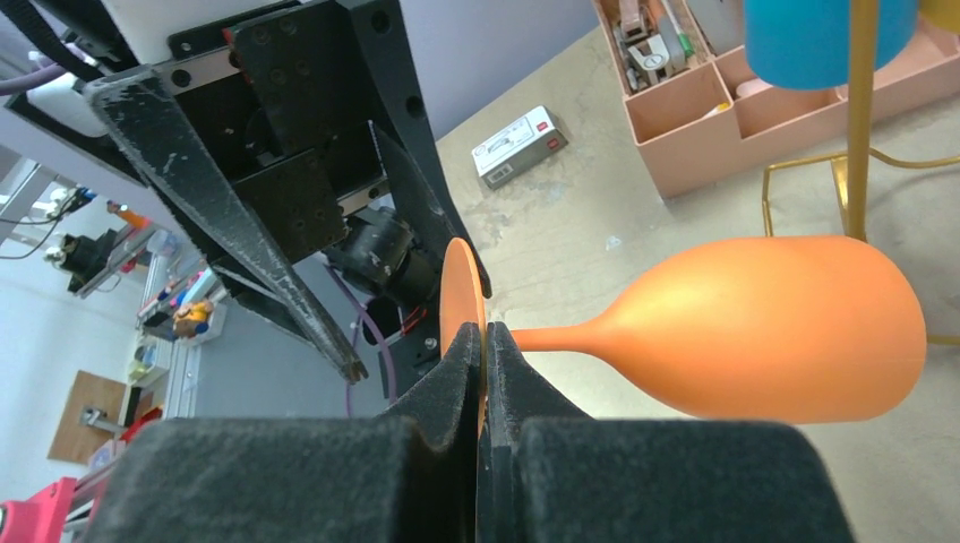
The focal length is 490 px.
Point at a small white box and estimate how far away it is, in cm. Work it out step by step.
Pixel: (531, 138)
Opposite edges: (478, 173), (556, 123)
Size in the image = √((556 - 478)² + (173 - 123)²) = 93 px
True size ≈ 11.3 cm
Distance from the camera = focal length · true size / size in the image = 490 · 11.3 / 93 = 59.5 cm
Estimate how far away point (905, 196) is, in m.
0.387
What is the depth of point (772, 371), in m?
0.169
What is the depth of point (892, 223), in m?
0.384
